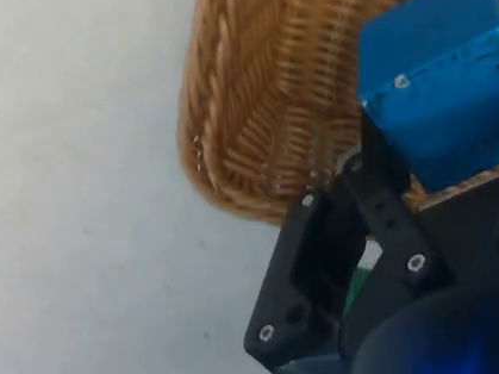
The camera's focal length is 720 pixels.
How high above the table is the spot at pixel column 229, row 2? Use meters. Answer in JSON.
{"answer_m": 0.064}

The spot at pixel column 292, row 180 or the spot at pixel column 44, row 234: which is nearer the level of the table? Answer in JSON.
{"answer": "spot at pixel column 44, row 234"}

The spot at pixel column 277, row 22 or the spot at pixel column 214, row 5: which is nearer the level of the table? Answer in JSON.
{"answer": "spot at pixel column 277, row 22"}

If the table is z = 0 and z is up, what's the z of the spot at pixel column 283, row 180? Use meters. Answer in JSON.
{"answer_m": 0.053}

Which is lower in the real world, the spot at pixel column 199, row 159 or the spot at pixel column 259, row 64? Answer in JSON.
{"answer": "spot at pixel column 259, row 64"}

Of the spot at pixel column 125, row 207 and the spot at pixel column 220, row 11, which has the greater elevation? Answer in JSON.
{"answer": "spot at pixel column 220, row 11"}

